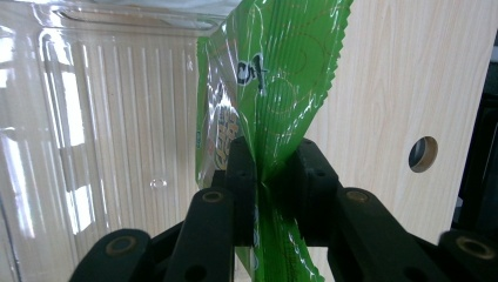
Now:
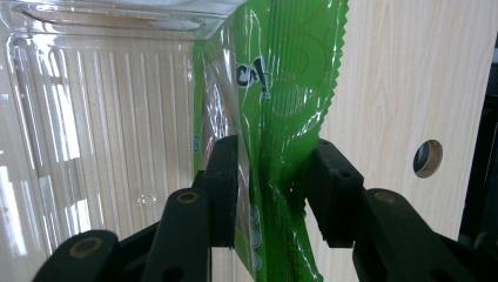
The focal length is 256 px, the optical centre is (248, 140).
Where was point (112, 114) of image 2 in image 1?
[128, 104]
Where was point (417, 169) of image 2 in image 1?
[412, 164]
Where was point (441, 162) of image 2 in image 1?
[435, 158]
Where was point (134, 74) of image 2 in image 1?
[149, 67]
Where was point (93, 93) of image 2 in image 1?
[112, 84]
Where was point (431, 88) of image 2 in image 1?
[429, 87]
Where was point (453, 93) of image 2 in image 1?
[450, 92]
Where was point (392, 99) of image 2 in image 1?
[391, 96]
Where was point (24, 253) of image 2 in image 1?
[48, 227]
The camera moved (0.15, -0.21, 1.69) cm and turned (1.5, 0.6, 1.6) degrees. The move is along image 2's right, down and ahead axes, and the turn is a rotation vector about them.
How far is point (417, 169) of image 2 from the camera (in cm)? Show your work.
Match in image 1: (412, 164)
Lens distortion: small
Without the rotation = (412, 164) rotated by (-1.5, -0.6, -1.6) degrees = (409, 166)
Disparity in x = 409 - 417 = -8 px, too small to triangulate
Estimated depth ≈ 31.4 cm
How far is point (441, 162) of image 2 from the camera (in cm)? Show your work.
Match in image 1: (435, 158)
Lens distortion: small
Without the rotation = (435, 158) rotated by (-1.5, -0.6, -1.6) degrees = (432, 159)
Disparity in x = 432 - 441 = -9 px, too small to triangulate
Estimated depth ≈ 32.0 cm
